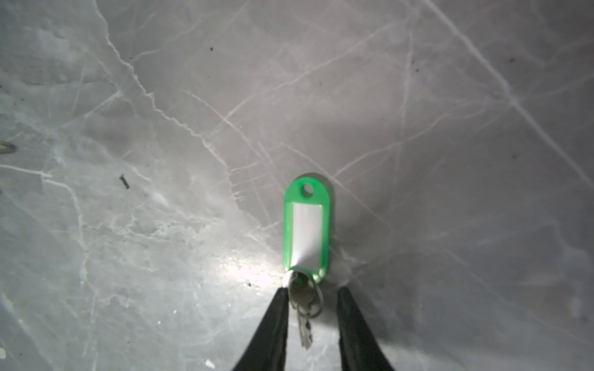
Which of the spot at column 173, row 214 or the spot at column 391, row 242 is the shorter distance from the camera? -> The spot at column 391, row 242.
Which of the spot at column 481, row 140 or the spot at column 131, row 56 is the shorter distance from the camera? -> The spot at column 481, row 140.
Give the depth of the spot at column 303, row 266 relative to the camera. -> 9.9 cm.
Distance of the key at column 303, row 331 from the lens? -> 10.2 cm.
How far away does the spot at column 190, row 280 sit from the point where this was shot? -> 11.5 cm.
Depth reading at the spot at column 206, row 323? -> 11.5 cm.
